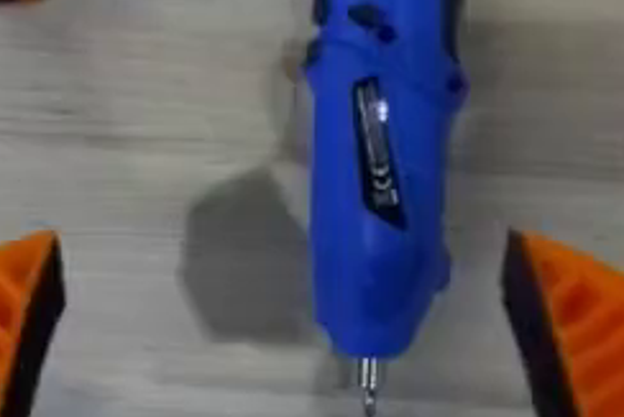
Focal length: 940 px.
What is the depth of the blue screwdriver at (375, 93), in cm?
32.4
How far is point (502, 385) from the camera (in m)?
0.358
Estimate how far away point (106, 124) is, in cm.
35.8
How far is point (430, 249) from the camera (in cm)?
31.7
